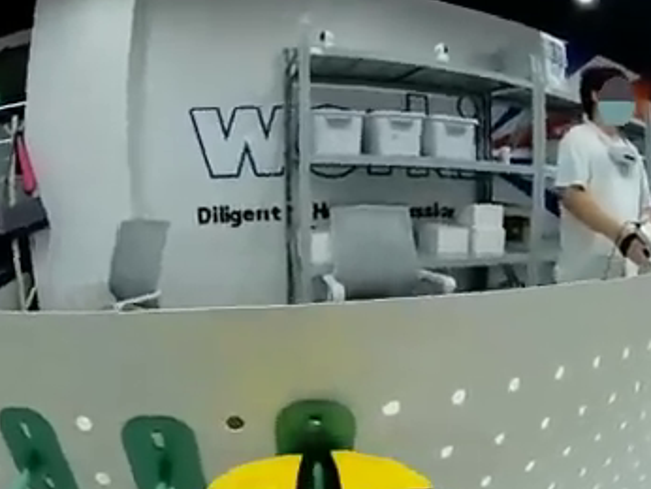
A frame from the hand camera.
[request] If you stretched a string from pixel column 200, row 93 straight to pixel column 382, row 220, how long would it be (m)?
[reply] 1.38
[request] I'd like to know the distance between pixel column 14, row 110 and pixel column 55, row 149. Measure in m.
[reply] 1.10
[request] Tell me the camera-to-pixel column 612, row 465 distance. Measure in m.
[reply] 0.17
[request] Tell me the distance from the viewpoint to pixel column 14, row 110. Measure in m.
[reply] 2.31
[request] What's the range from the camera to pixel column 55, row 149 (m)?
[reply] 1.90
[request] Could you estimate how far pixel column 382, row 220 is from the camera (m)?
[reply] 2.06
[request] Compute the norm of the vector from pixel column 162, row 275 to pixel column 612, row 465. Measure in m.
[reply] 2.58
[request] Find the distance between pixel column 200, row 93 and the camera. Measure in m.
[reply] 2.29
